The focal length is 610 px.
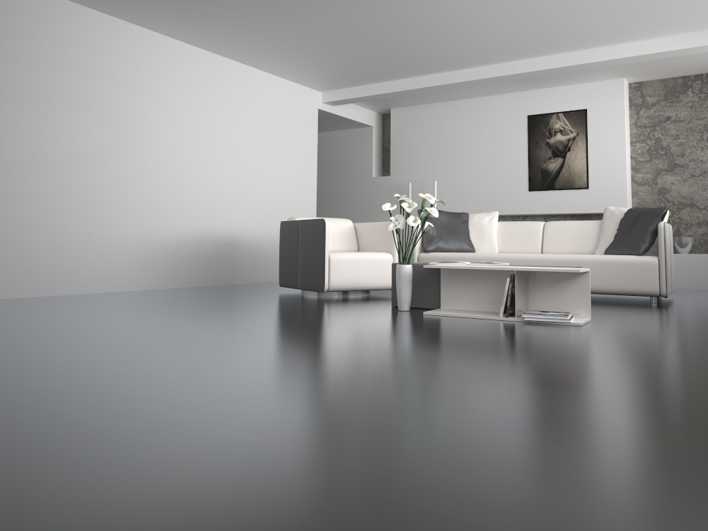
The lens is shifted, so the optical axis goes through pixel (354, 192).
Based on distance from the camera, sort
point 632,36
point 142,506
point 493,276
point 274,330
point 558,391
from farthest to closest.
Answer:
point 632,36
point 493,276
point 274,330
point 558,391
point 142,506

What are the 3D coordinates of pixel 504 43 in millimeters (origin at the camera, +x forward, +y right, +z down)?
(6172, 1525, -1513)

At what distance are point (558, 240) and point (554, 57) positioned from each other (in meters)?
2.03

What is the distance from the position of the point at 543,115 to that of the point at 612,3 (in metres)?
2.80

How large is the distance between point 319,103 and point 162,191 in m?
2.89

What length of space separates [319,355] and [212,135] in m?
4.53

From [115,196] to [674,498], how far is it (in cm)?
524

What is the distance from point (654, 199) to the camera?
24.1 feet

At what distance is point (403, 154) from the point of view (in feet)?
29.4

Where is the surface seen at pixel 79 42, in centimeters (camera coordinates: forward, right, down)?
(528, -238, -130)

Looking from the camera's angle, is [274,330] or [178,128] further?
[178,128]

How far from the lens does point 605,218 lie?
568cm

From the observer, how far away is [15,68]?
4807mm

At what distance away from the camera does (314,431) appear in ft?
4.67

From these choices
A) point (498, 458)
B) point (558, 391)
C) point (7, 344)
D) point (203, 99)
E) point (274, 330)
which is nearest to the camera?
point (498, 458)

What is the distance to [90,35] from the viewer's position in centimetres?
537

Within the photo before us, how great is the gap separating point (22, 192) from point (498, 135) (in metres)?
5.73

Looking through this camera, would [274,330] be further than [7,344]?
Yes

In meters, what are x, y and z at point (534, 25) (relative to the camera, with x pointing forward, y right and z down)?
(5.68, 1.68, -1.55)

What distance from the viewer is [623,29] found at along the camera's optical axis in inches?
226

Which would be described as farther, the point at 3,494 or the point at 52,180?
the point at 52,180

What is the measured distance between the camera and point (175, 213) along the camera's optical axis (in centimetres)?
608

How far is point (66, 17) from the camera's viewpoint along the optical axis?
5184 mm
